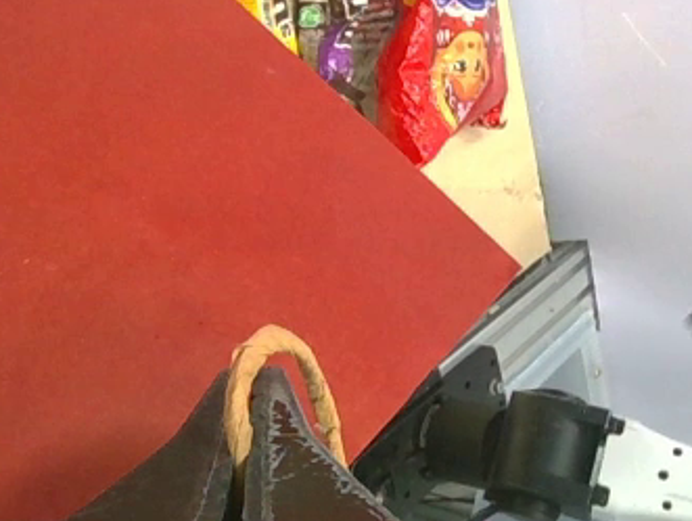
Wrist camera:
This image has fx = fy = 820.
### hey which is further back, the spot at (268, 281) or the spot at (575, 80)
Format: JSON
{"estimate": "spot at (575, 80)"}

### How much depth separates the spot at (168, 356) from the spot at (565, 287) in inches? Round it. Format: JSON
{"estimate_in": 25}

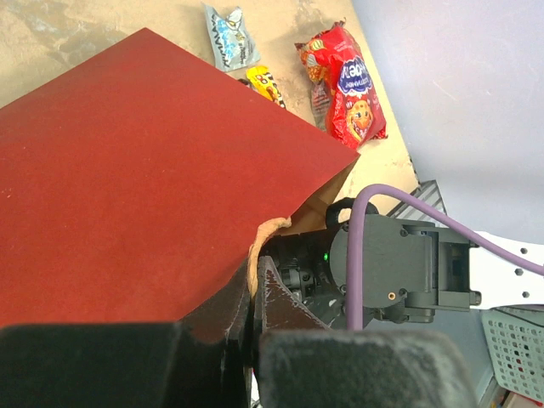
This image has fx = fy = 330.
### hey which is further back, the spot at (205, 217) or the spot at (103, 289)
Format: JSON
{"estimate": "spot at (205, 217)"}

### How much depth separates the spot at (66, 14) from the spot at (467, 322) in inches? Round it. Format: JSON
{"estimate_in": 17}

